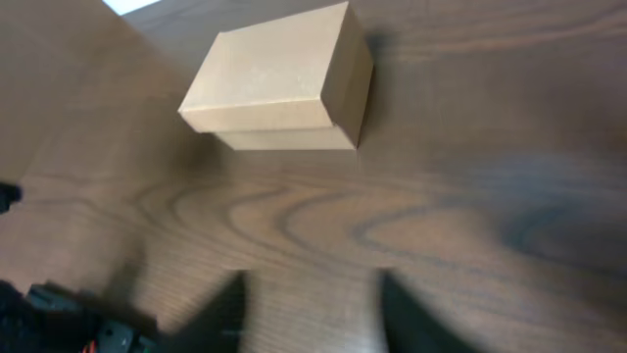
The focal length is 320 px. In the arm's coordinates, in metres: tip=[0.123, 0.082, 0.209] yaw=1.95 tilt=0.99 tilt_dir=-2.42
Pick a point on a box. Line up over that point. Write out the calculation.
Box: at (277, 94)
Spot straight below the gripper: (429, 325)
Offset right in the image: about -0.097 m
Offset up in the image: about 0.203 m
Image right, in the arm's axes = (cos(yaw), sin(yaw)) = (cos(1.95), sin(1.95)) = (-0.370, 0.929)
Image up, in the arm's axes = (-sin(yaw), cos(yaw)) = (-0.929, -0.370)
Move = offset right * image right + offset up * image up = -0.097 * (-0.370, 0.929) + 0.203 * (-0.929, -0.370) = (-0.153, -0.165) m
New position = tip + move = (0.123, 0.082) + (-0.153, -0.165) = (-0.030, -0.083) m
Distance to move = sqrt((-0.153)^2 + (-0.165)^2) = 0.225 m
Lined up to begin with (within 0.02 m)? 0.225 >= 0.02, so no
